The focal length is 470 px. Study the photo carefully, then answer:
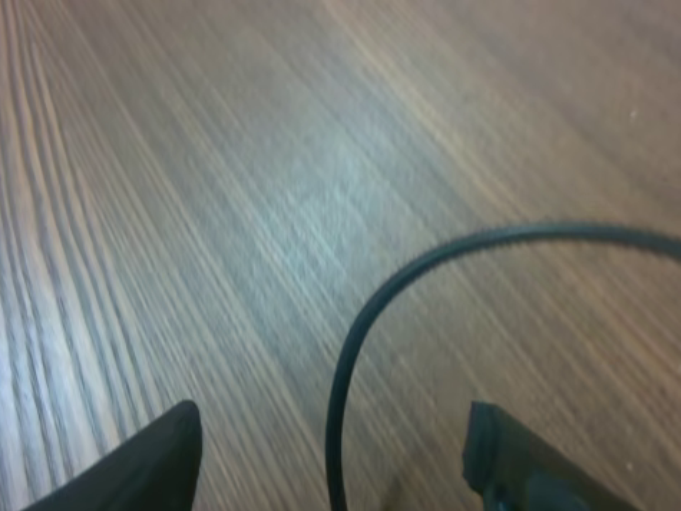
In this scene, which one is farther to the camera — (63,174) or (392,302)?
(63,174)

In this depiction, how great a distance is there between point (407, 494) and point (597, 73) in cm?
16.6

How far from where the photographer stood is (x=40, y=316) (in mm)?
160

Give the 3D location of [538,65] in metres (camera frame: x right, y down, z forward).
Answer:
(0.079, -0.076, 0.183)

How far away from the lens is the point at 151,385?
0.146 metres

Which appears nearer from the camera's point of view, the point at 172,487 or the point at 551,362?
the point at 172,487

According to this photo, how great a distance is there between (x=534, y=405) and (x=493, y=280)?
39mm

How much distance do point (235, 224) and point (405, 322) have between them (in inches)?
2.72

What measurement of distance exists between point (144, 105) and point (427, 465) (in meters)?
0.176

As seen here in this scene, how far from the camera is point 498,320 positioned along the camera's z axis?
0.468ft

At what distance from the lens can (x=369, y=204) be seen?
0.539 ft

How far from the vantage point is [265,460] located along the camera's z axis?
13.3cm

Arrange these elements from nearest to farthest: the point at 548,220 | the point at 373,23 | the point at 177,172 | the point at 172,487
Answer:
the point at 172,487, the point at 548,220, the point at 177,172, the point at 373,23

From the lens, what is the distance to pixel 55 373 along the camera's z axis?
151 millimetres

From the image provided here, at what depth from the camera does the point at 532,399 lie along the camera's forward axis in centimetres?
13.2

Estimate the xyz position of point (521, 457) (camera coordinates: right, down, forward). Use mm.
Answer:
(27, 30, 70)

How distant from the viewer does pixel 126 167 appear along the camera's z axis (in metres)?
0.184

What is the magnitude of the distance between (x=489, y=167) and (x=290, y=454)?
11.6cm

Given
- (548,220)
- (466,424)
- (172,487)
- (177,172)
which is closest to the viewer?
(172,487)

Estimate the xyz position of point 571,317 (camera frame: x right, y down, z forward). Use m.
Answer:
(0.070, 0.019, 0.141)

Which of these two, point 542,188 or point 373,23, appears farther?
point 373,23

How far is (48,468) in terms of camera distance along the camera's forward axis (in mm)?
138

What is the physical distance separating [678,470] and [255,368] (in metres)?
0.120
